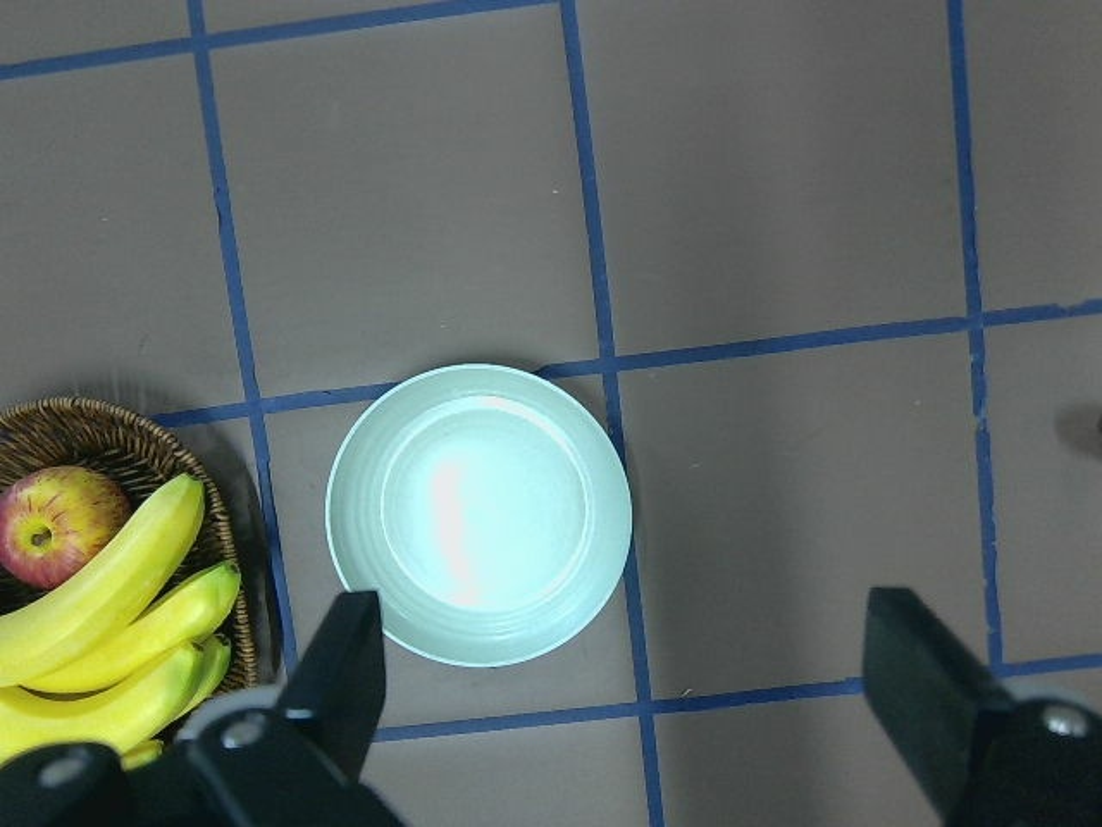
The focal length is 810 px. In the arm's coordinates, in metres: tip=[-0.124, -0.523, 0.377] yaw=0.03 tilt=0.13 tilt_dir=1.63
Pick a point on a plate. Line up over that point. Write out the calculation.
Plate: pixel (479, 500)
Where the gripper would land: (599, 431)
Gap right in the picture ≈ -0.078 m
Gap up in the picture ≈ -0.047 m
Picture right, in the arm's axes = (cos(yaw), sin(yaw)) = (cos(0.03), sin(0.03)) = (1.000, 0.030)
Picture up, in the arm's axes = (-sin(yaw), cos(yaw)) = (-0.030, 1.000)
Move = gap right × picture right + gap up × picture up = -0.078 × (1.000, 0.030) + (-0.047) × (-0.030, 1.000) = (-0.077, -0.049) m
Target = tip + move = (-0.124, -0.523) + (-0.077, -0.049) = (-0.201, -0.572) m
Distance to move = √((-0.077)² + (-0.049)²) = 0.091 m
Lined up to begin with (within 0.02 m)? 0.091 ≥ 0.02, so no
